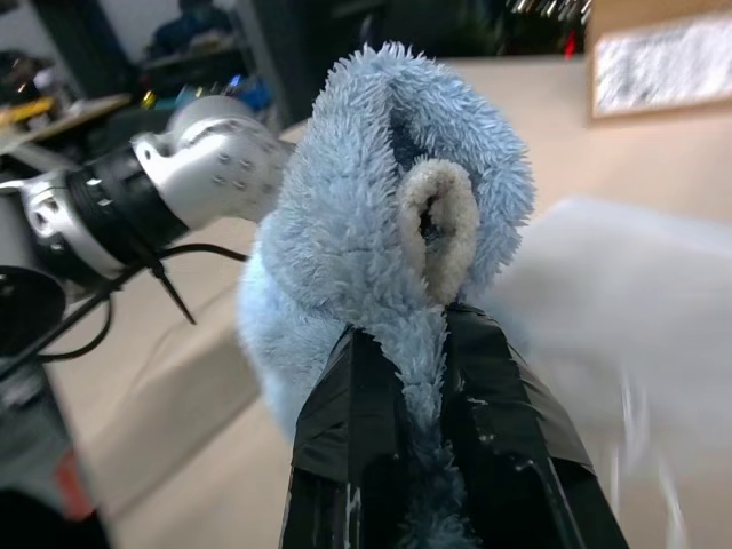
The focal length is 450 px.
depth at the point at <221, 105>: 26.1 centimetres
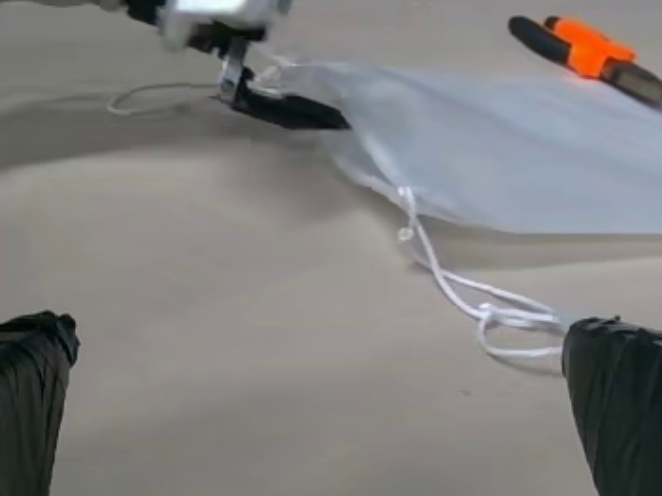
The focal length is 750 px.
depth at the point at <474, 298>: 31.1 centimetres
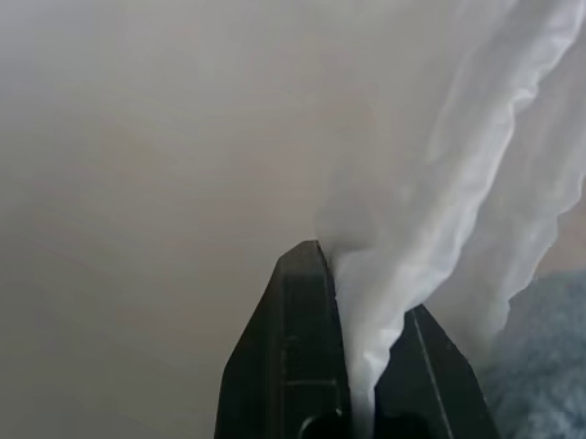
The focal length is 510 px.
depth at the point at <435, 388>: 6.1 centimetres
